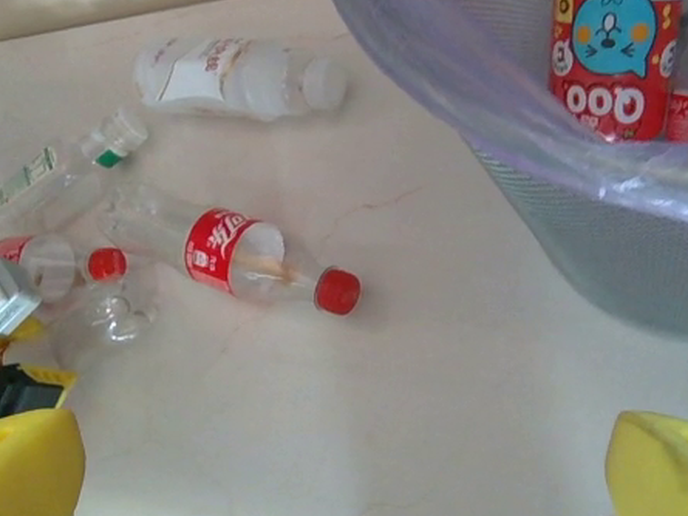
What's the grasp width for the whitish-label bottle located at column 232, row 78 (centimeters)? 6.3
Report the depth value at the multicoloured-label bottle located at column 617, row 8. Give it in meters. 0.285
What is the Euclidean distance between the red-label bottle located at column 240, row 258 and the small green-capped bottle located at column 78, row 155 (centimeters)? 23.9
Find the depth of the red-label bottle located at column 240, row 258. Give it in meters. 0.429
